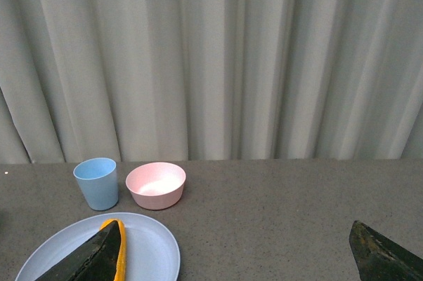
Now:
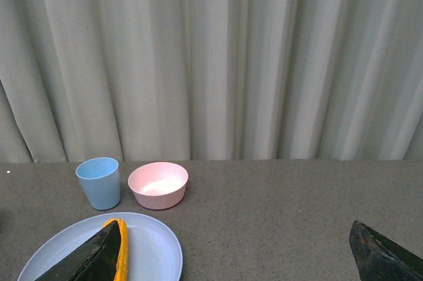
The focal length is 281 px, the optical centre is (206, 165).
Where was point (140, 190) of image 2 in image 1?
[138, 191]
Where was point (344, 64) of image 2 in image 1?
[341, 63]
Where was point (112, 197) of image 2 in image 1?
[110, 197]
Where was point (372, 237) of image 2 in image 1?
on the gripper
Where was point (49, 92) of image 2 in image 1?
[47, 93]
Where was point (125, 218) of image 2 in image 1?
[123, 219]
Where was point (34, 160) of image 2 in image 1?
[32, 161]
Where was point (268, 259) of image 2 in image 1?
[266, 258]
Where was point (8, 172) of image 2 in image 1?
[6, 172]
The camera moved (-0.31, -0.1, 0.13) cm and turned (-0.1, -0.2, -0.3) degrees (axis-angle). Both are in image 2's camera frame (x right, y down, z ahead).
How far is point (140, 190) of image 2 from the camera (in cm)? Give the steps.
In image 1: (138, 191)
Lens distortion: small
With the camera's turn undone = (138, 191) rotated by (0.1, 0.2, 0.3) degrees = (139, 190)
Shift in x = 139 − 140 = -1 px, too small to triangulate
Depth by eye ≈ 57.5 cm
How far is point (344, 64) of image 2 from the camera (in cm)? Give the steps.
In image 1: (341, 63)
Lens distortion: small
With the camera's turn undone = (341, 63) rotated by (0.1, 0.2, 0.3) degrees = (343, 63)
Shift in x = 343 − 344 = -1 px, too small to triangulate
Depth by eye ≈ 62.3 cm
